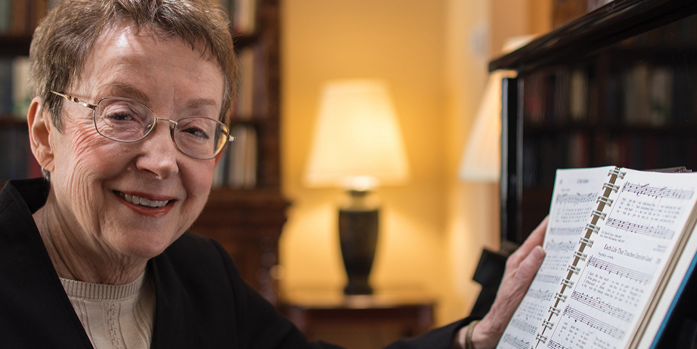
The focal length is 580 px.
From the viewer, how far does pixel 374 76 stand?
317 cm

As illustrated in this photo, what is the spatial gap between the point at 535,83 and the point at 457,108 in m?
1.86

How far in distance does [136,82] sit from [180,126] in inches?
3.5

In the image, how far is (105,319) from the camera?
88 cm

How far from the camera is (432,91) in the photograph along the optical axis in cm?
318

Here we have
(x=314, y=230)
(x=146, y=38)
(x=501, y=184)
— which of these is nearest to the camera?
(x=146, y=38)

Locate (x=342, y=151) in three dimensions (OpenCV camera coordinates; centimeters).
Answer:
(-3, -10, 264)

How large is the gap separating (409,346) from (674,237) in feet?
1.90

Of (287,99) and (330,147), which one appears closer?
(330,147)

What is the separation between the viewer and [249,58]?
2771 mm

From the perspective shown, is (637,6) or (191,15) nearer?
(637,6)

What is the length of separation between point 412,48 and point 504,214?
7.30 feet

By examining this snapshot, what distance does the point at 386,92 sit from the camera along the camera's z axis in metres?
2.74

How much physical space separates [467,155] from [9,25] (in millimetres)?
2226

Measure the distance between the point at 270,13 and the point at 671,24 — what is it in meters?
2.21

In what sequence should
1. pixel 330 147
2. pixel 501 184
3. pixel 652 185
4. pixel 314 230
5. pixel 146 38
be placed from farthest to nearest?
1. pixel 314 230
2. pixel 330 147
3. pixel 501 184
4. pixel 146 38
5. pixel 652 185

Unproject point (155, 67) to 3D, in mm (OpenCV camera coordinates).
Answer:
(-268, -148, 799)

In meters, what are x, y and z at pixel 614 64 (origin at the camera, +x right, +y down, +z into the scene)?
(0.38, -0.16, 0.85)

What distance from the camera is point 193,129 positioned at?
0.87 meters

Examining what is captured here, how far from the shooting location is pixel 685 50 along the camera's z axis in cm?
70

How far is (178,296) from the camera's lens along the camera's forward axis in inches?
39.2

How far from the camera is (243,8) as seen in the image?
2.78 metres

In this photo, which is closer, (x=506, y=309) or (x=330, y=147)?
(x=506, y=309)
